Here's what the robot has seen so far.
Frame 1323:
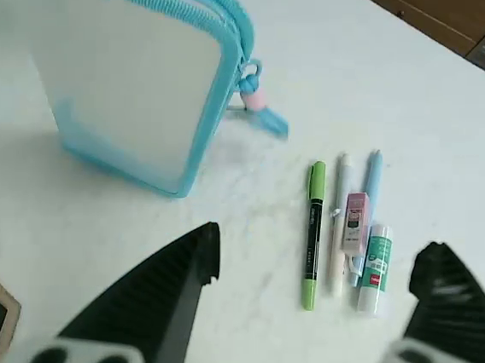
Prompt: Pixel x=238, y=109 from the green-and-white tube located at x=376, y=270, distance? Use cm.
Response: 21.1

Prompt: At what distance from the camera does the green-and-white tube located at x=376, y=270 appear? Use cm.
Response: 35.9

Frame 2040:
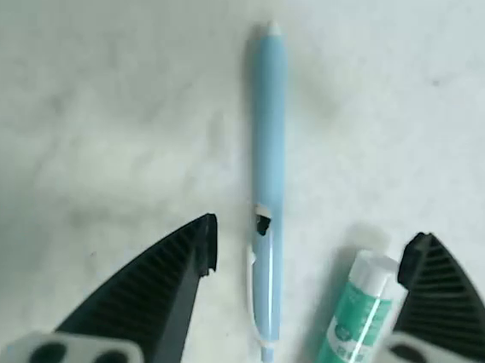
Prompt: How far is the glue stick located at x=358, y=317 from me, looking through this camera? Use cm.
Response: 18.3

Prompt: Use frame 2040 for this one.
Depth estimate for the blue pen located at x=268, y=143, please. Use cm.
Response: 17.4

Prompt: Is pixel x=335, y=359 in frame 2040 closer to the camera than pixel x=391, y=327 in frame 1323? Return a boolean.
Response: True

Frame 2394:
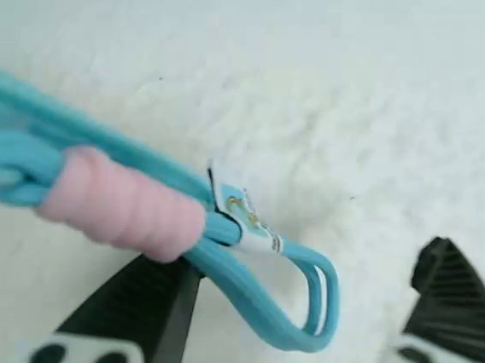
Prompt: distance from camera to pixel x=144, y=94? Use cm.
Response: 29.7

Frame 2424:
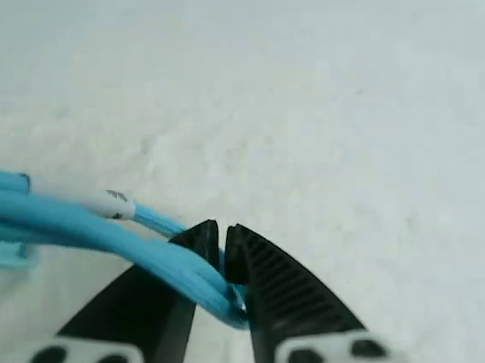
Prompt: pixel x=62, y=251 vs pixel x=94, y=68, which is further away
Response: pixel x=94, y=68

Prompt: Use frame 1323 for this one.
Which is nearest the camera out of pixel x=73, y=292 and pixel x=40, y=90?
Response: pixel x=73, y=292

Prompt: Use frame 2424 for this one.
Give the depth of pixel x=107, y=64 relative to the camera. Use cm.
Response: 28.6

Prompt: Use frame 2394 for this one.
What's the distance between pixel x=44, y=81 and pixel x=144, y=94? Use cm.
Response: 9.7

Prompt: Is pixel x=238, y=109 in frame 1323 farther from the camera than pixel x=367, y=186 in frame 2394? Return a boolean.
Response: True

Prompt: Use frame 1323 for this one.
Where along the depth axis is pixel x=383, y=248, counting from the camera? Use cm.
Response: 36.7

